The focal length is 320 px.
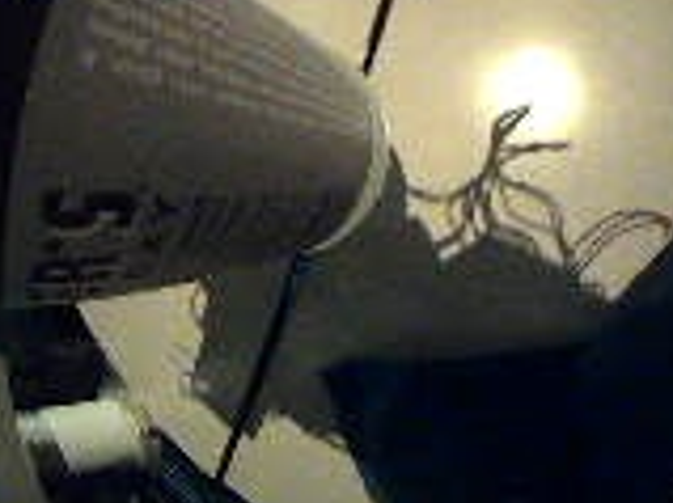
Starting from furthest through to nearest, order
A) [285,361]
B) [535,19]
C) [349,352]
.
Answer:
[285,361] > [349,352] > [535,19]

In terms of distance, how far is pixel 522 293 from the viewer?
0.151 metres

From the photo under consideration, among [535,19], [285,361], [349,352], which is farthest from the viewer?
[285,361]

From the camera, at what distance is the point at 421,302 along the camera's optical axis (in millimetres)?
173

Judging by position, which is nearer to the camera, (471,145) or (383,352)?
(471,145)

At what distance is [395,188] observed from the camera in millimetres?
170

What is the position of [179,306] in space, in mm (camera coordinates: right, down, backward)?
(-121, 52, -256)

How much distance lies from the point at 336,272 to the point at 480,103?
12.2cm

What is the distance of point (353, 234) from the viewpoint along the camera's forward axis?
0.184 m

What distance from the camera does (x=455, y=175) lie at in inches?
6.12

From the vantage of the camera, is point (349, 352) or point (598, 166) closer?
point (598, 166)

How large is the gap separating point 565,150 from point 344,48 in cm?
13.9

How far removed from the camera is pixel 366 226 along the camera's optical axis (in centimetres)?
18.0

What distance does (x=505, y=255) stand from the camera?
0.496ft

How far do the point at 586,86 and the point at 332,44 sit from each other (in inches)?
6.00

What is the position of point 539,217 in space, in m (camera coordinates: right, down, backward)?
(0.096, -0.008, -0.141)

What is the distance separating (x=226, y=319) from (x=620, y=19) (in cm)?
30.3

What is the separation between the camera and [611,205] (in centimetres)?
12.5

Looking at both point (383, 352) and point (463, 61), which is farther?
point (383, 352)

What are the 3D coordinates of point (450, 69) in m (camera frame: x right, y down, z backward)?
(0.064, -0.092, -0.145)

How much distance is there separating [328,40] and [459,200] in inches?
5.10

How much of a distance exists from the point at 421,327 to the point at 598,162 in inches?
4.68

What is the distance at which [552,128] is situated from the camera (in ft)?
0.427
